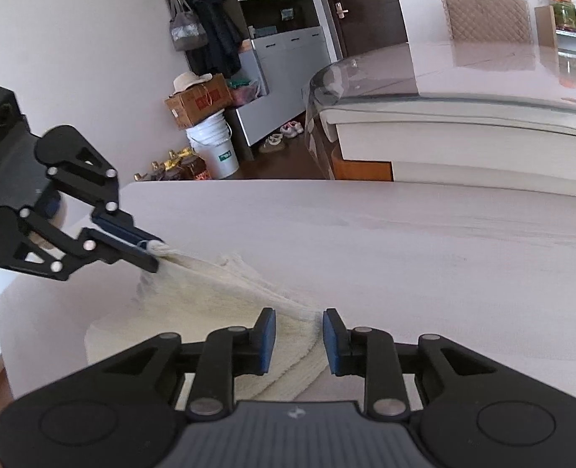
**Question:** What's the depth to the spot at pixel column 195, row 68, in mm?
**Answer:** Close to 2126 mm.

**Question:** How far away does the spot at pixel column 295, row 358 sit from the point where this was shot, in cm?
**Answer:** Close to 15.4 cm.

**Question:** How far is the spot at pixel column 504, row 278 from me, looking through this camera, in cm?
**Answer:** It's about 16.9 cm away.

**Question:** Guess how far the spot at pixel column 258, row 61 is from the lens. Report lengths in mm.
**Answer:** I'd estimate 2227 mm.

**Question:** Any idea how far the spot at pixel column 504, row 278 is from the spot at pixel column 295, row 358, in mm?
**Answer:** 146 mm or so.

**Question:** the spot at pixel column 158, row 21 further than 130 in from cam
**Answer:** Nope.

